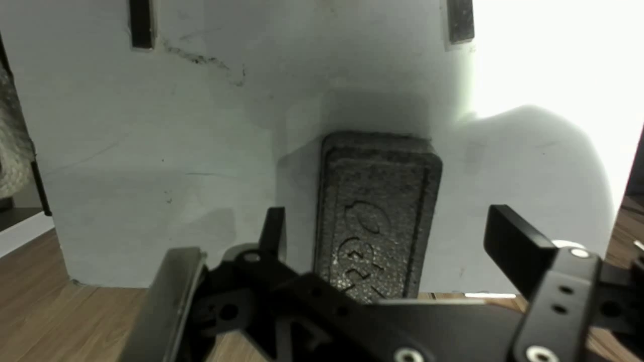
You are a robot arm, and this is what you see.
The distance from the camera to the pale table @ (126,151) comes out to 0.190 meters.
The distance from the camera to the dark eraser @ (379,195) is 0.150 meters.
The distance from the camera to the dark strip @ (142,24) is 0.170 meters.
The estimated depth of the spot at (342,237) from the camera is 0.158 meters.
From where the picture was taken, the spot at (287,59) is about 0.169 meters away.
